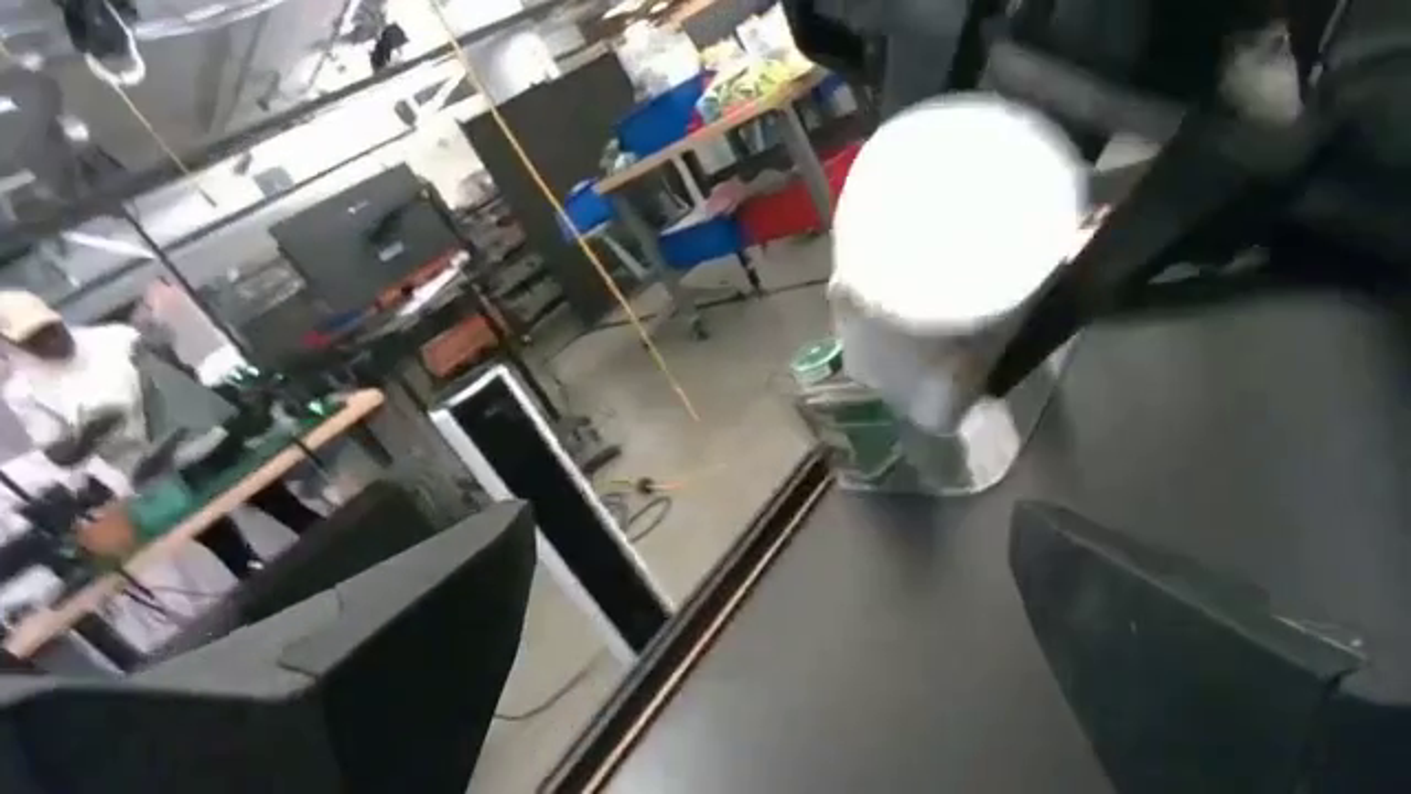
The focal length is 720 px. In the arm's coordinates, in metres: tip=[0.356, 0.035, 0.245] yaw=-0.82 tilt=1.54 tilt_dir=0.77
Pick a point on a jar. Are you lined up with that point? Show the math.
Jar: pixel (951, 243)
Going straight down, the gripper lands: below the picture
Offset right in the picture: about 0.050 m
Offset up in the picture: about 0.056 m
Picture right, in the arm's axes = (cos(yaw), sin(yaw)) = (cos(-0.82), sin(-0.82)) = (0.682, -0.731)
Picture up, in the arm's axes = (-sin(yaw), cos(yaw)) = (0.731, 0.682)
Move = offset right * picture right + offset up * picture up = 0.050 * (0.682, -0.731) + 0.056 * (0.731, 0.682) = (0.075, 0.002) m
Goal = tip + move = (0.356, 0.035) + (0.075, 0.002) = (0.431, 0.037) m
Distance to move = sqrt(0.075^2 + 0.002^2) = 0.075 m
Lined up (within 0.02 m)? 0.075 >= 0.02, so no
